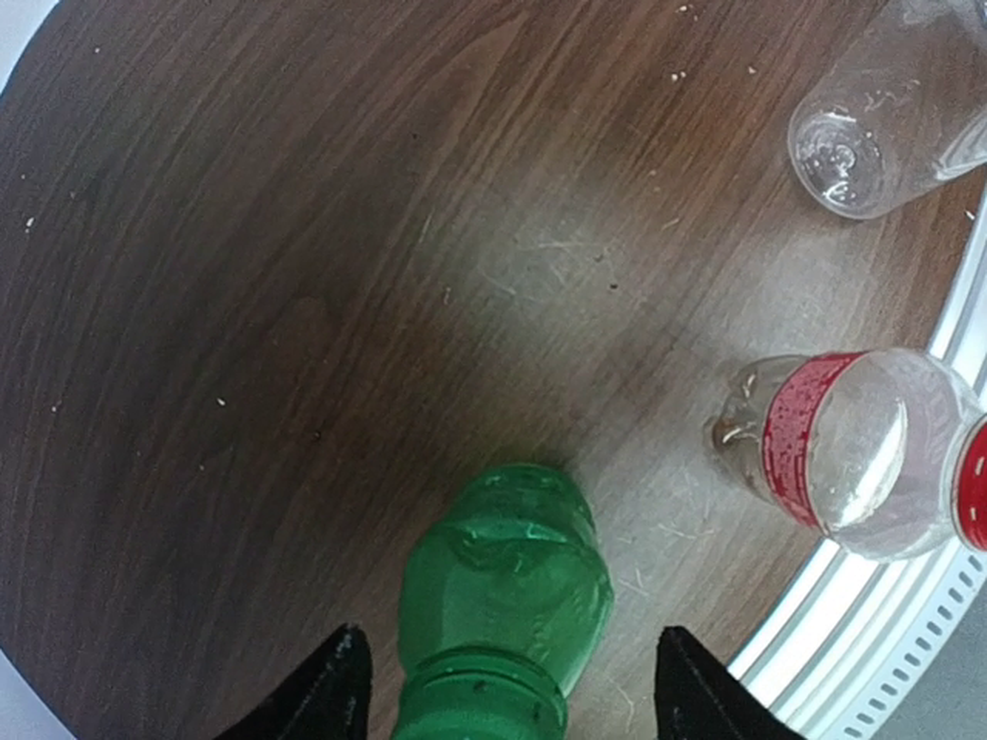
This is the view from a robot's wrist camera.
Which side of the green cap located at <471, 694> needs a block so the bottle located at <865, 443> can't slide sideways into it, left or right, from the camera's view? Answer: right
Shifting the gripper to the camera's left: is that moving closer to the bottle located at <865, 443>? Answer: no
